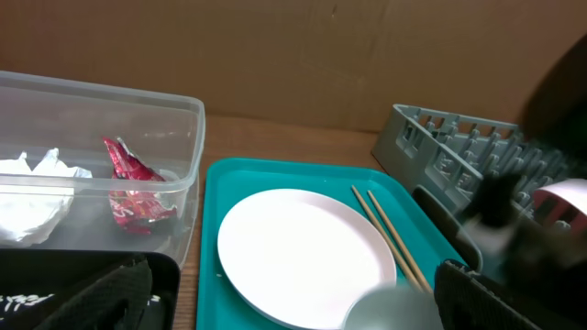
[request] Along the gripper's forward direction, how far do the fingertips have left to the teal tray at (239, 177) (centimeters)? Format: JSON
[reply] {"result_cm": 30}
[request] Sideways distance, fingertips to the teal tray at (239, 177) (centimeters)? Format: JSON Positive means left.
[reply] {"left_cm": 8}
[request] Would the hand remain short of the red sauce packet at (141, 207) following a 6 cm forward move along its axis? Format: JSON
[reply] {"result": true}
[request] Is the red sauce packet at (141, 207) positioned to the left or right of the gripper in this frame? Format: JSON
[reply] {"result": "left"}
